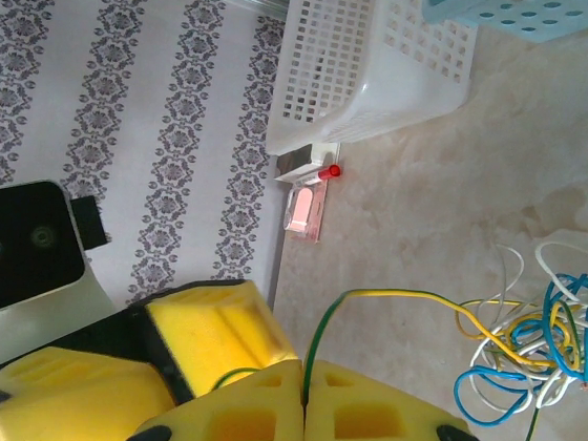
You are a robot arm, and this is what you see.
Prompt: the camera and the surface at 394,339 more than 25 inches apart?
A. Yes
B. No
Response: B

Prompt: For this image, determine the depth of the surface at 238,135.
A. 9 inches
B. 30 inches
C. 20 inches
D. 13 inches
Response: B

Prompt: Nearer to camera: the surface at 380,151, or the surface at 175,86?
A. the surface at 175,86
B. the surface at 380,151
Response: B

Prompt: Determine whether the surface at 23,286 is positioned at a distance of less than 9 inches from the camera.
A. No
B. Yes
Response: B

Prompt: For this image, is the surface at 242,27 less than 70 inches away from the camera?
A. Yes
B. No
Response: A

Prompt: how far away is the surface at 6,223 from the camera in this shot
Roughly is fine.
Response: 6 inches

